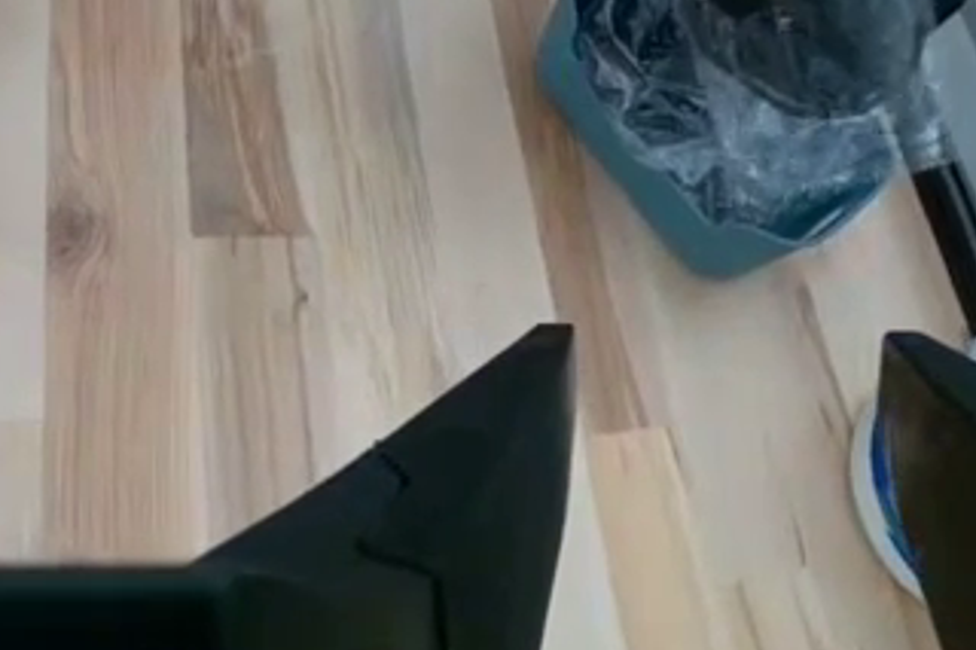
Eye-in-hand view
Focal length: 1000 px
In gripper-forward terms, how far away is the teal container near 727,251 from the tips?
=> 0.280 m.
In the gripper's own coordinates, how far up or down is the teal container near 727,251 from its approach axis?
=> Down by 0.107 m.
